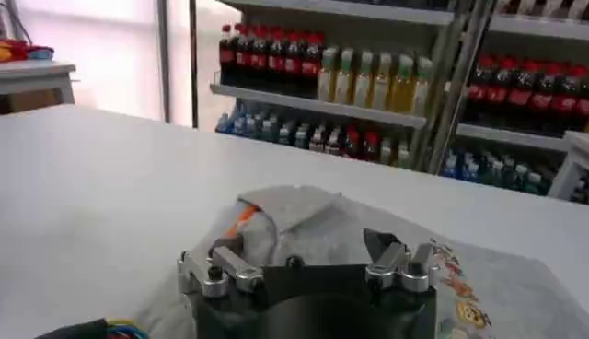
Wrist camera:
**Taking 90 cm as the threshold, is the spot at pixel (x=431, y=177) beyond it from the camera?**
no

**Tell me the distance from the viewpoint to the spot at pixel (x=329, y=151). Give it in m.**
1.275 m or so.

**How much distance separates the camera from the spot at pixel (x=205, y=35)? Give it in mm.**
The camera is 1875 mm from the spot at pixel (x=205, y=35).

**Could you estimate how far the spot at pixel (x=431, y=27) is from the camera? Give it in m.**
Depth: 1.340 m.

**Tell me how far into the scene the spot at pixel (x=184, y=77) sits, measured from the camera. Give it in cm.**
Its depth is about 201.3 cm.

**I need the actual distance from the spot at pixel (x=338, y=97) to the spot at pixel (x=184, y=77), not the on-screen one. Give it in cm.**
Looks like 126.6 cm.

